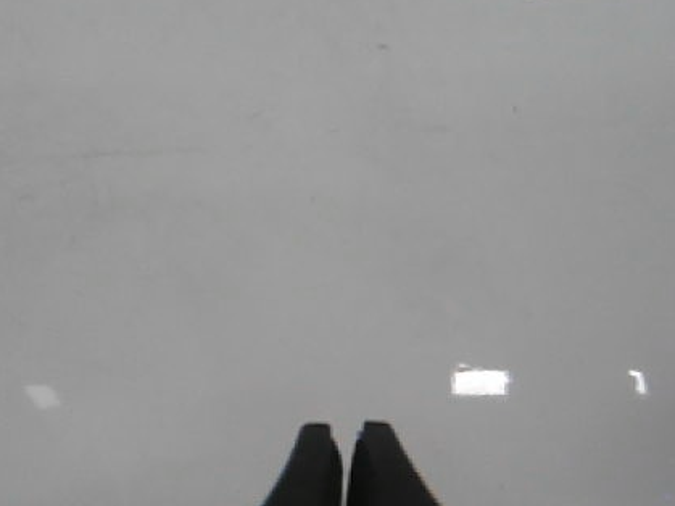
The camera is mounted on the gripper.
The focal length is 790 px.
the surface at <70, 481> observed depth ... 17.2 cm
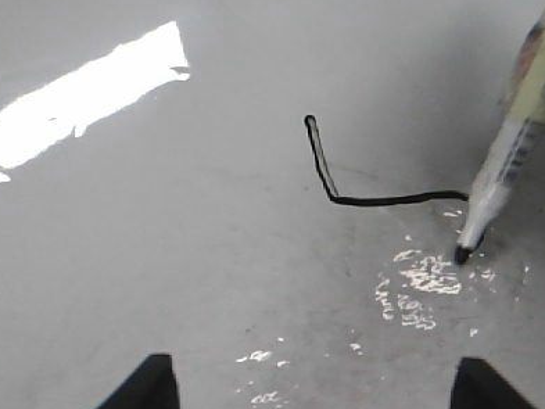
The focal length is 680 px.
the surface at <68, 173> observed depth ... 22.0 cm
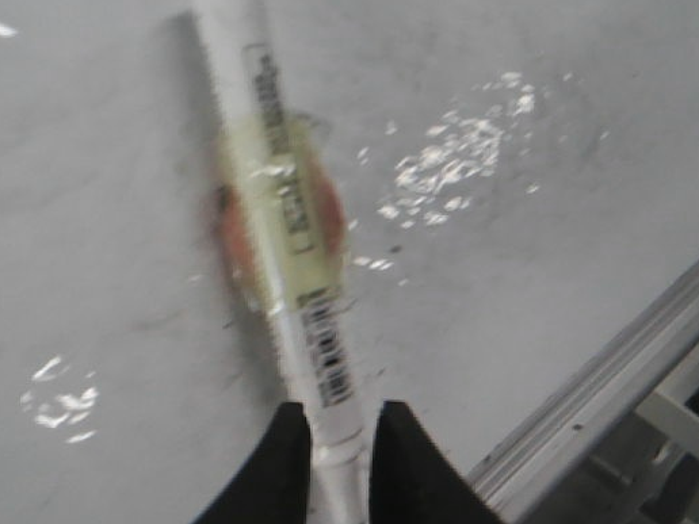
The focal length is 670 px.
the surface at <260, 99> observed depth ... 14.9 cm
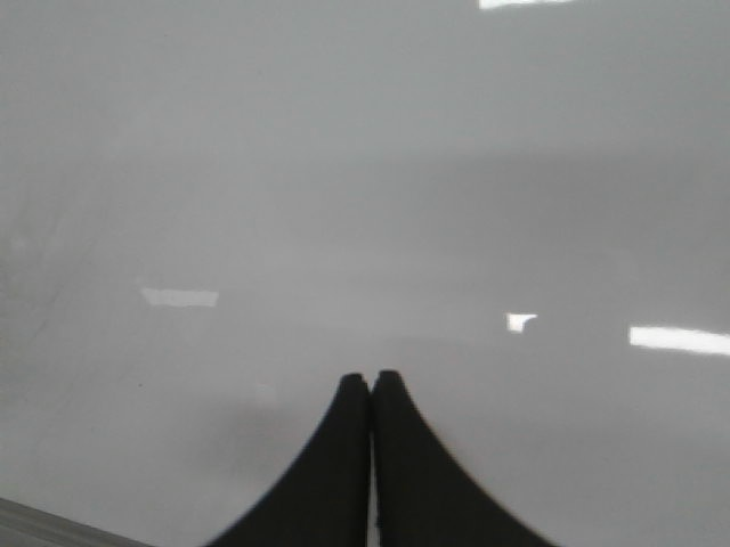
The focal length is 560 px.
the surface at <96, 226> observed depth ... 20.1 cm
